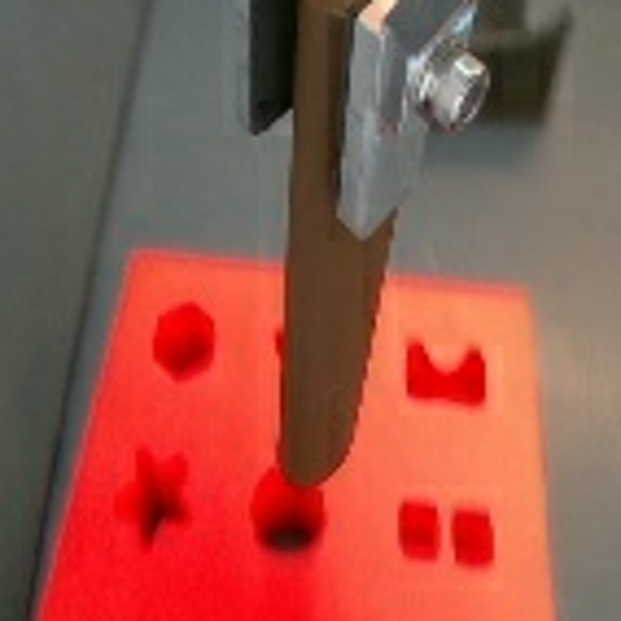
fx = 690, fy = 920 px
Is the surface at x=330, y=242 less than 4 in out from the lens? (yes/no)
No.
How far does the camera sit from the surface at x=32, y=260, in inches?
16.4 in.
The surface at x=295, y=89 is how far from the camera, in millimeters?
137 mm.
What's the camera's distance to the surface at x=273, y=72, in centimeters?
14.2 cm.
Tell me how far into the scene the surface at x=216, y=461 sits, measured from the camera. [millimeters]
343 mm.
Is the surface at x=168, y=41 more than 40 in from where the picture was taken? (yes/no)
No.
